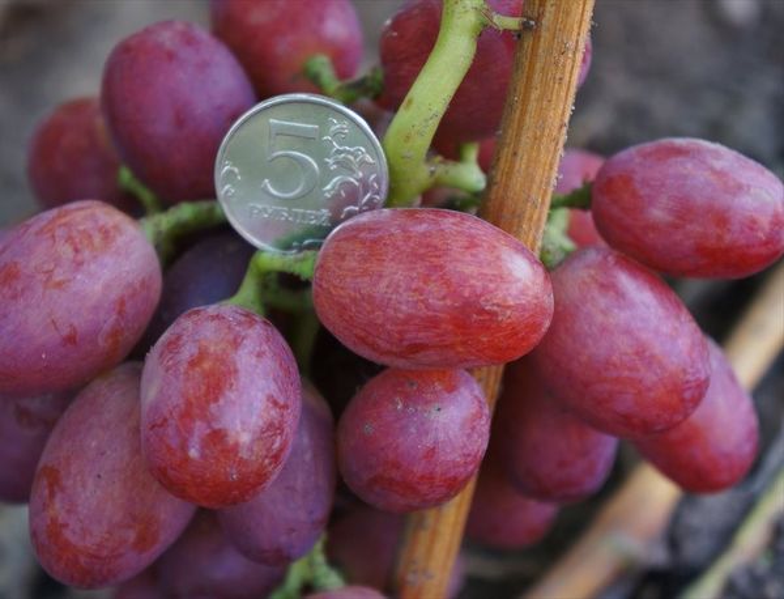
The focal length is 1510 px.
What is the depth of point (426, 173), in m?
0.227
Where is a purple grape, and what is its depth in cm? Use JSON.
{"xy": [101, 489], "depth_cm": 21.6}
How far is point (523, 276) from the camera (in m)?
0.198
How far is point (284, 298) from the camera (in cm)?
23.6
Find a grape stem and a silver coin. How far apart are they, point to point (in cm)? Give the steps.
Grape stem: pixel (269, 284), depth ≈ 23.3 cm
Silver coin: pixel (298, 171), depth ≈ 22.3 cm
Offset across the image ≈ 1.7 cm
Depth offset = 23.3 − 22.3 = 1.0 cm
Total distance = √(offset across the image² + depth offset²) = √(1.7² + 1.0²) = 2.0 cm
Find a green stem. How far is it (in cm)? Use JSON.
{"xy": [179, 224], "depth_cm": 24.4}
